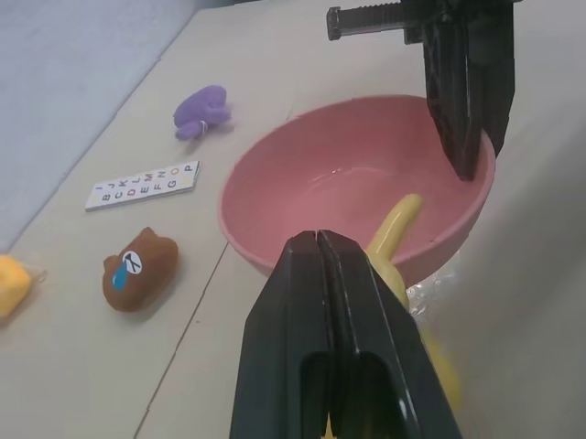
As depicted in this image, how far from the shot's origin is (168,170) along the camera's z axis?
0.514m

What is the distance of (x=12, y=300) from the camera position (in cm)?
42.7

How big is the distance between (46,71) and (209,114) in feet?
1.070

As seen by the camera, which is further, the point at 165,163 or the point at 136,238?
the point at 165,163

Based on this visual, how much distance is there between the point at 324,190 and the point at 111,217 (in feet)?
1.248

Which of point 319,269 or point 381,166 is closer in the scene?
point 319,269

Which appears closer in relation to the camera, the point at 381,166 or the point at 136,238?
the point at 381,166

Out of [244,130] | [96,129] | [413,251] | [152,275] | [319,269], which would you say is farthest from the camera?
[96,129]

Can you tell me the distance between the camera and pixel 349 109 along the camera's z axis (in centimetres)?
23.5

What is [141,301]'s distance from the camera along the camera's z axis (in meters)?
0.362

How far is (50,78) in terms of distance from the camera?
61.6cm

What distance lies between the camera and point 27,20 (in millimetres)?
577

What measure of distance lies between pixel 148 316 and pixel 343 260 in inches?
14.03

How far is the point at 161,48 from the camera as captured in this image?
0.823 metres

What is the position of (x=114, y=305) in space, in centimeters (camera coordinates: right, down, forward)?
(-17.8, 8.5, 35.8)

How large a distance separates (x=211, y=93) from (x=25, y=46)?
332mm

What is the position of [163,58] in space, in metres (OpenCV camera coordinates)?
(-0.292, -0.366, 0.807)

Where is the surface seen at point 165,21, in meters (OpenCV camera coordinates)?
(-0.297, -0.465, 0.831)

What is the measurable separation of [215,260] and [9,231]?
0.391 metres

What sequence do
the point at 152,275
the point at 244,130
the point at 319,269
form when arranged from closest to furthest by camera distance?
the point at 319,269 → the point at 152,275 → the point at 244,130

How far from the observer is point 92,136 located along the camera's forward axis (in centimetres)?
67.2

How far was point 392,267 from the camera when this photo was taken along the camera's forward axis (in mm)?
124

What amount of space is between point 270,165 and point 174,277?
0.220 meters
